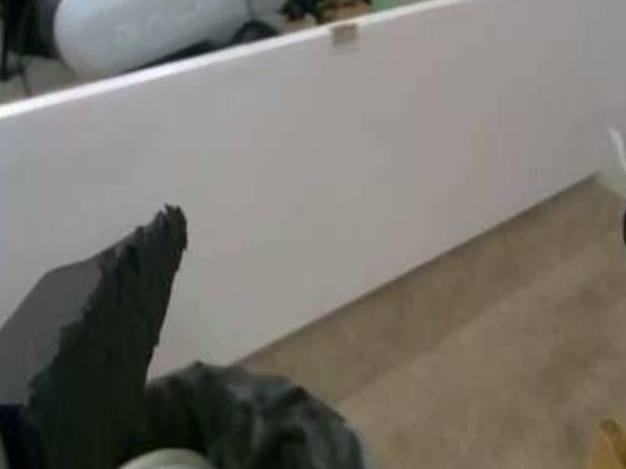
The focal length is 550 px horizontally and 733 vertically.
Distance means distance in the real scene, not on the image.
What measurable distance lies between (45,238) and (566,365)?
0.819 m

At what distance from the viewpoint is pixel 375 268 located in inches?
40.40

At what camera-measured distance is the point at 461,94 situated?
993 mm

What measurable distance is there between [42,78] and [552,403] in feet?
5.602

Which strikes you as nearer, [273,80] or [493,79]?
[273,80]

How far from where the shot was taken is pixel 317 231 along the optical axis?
0.933 meters

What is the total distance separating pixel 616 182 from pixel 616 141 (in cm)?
7.6

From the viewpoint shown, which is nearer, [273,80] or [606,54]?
[273,80]

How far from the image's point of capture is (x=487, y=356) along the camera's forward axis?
37.39 inches

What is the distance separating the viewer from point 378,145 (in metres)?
0.936

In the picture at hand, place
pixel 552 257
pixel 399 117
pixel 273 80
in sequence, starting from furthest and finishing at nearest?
1. pixel 552 257
2. pixel 399 117
3. pixel 273 80

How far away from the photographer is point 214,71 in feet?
2.483

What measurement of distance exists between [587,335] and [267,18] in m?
0.850

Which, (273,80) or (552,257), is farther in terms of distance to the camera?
(552,257)

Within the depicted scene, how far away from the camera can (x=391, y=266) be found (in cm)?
104.7

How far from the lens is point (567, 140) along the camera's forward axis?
119.9 centimetres

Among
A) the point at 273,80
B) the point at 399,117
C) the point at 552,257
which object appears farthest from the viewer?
the point at 552,257

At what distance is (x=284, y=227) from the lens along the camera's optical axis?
896mm

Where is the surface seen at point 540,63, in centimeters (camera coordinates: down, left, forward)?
(-26.0, -46.3, 107.4)

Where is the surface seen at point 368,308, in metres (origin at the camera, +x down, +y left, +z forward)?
(0.105, -0.108, 1.048)

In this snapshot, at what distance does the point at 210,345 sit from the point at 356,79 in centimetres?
39.5

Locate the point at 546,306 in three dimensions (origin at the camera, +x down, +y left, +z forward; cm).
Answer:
(10.3, -45.1, 102.3)

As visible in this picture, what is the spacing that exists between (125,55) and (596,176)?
109.8cm
